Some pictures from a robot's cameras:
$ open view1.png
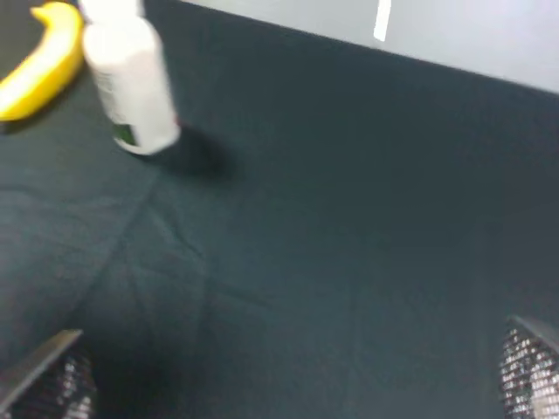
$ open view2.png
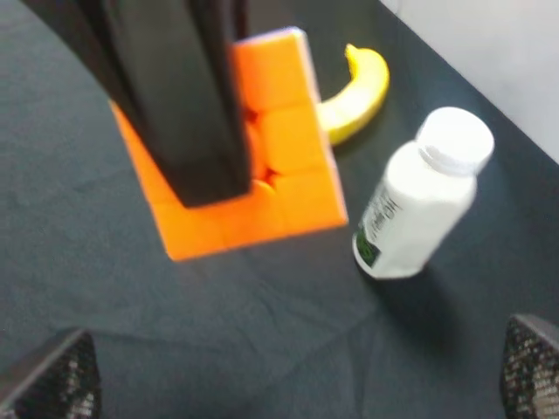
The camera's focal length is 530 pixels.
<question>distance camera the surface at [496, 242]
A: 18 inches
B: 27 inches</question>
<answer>A</answer>
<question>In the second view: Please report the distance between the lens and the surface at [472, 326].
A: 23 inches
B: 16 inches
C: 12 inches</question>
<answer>B</answer>
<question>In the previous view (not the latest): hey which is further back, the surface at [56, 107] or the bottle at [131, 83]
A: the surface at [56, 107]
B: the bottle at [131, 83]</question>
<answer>A</answer>
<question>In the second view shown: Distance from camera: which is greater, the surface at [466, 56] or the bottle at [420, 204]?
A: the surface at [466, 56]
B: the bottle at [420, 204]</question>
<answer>A</answer>
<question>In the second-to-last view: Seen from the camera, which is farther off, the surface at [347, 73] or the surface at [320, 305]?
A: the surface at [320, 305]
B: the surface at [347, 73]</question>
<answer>B</answer>
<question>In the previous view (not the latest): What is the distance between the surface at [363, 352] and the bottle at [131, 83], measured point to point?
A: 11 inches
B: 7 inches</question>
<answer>A</answer>
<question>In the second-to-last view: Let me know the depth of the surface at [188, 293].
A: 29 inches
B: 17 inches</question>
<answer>B</answer>
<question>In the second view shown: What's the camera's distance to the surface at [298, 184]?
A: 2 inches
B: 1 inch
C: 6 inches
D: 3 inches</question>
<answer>C</answer>
